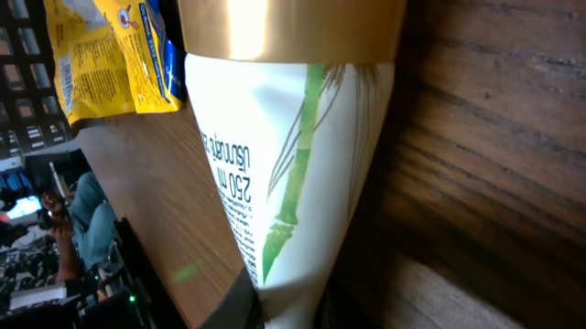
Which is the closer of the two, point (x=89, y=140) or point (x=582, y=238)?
point (x=582, y=238)
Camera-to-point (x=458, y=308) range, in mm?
roughly 84 mm
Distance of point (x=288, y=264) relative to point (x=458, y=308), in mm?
roughly 56 mm
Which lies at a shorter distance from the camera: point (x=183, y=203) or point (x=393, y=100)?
point (x=393, y=100)
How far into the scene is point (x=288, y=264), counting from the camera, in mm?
roughly 64 mm
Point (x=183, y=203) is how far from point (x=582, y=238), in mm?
roughly 233 mm
